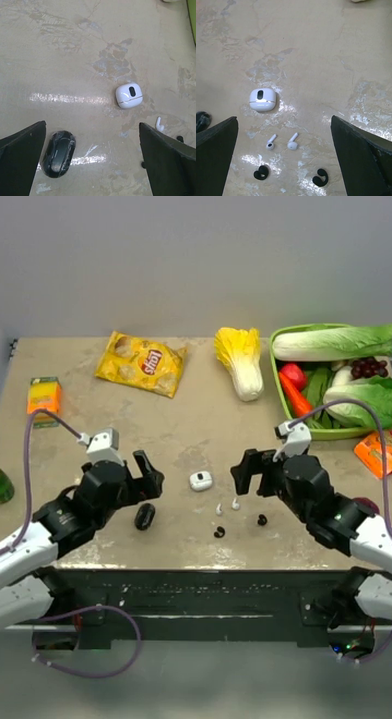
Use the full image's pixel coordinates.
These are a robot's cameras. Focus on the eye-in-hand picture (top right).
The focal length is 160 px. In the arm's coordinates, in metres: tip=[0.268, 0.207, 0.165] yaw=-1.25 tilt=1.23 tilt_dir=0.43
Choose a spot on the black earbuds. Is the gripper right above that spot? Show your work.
Black earbuds: at (260, 173)
Going straight down, the gripper lands at: (310, 137)
Gap right in the image ≈ -0.091 m
Gap up in the image ≈ -0.060 m
Image right, in the arm's axes = (cos(yaw), sin(yaw)) = (cos(-1.25), sin(-1.25)) = (0.315, -0.949)
Image up, in the arm's axes = (-sin(yaw), cos(yaw)) = (0.949, 0.315)
Move = gap right × image right + gap up × image up = -0.091 × (0.315, -0.949) + (-0.060) × (0.949, 0.315) = (-0.086, 0.067) m
Goal = tip + move = (0.268, 0.207) + (-0.086, 0.067) = (0.182, 0.274) m
Length of the move = √((-0.086)² + 0.067²) = 0.109 m
Lined up (within 0.02 m)? 0.109 ≥ 0.02, so no
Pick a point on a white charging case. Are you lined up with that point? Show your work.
White charging case: at (262, 99)
Going straight down, the gripper lands at: (310, 137)
Gap right in the image ≈ -0.082 m
Gap up in the image ≈ 0.070 m
Image right, in the arm's axes = (cos(yaw), sin(yaw)) = (cos(-1.25), sin(-1.25)) = (0.315, -0.949)
Image up, in the arm's axes = (-sin(yaw), cos(yaw)) = (0.949, 0.315)
Move = gap right × image right + gap up × image up = -0.082 × (0.315, -0.949) + 0.070 × (0.949, 0.315) = (0.041, 0.100) m
Goal = tip + move = (0.268, 0.207) + (0.041, 0.100) = (0.309, 0.307) m
Length of the move = √(0.041² + 0.100²) = 0.108 m
Lined up (within 0.02 m)? 0.108 ≥ 0.02, so no
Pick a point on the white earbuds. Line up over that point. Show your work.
White earbuds: at (271, 143)
Going straight down, the gripper lands at: (310, 137)
Gap right in the image ≈ -0.070 m
Gap up in the image ≈ -0.010 m
Image right, in the arm's axes = (cos(yaw), sin(yaw)) = (cos(-1.25), sin(-1.25)) = (0.315, -0.949)
Image up, in the arm's axes = (-sin(yaw), cos(yaw)) = (0.949, 0.315)
Move = gap right × image right + gap up × image up = -0.070 × (0.315, -0.949) + (-0.010) × (0.949, 0.315) = (-0.032, 0.063) m
Goal = tip + move = (0.268, 0.207) + (-0.032, 0.063) = (0.236, 0.270) m
Length of the move = √((-0.032)² + 0.063²) = 0.071 m
Already lined up (within 0.02 m)? 0.071 ≥ 0.02, so no
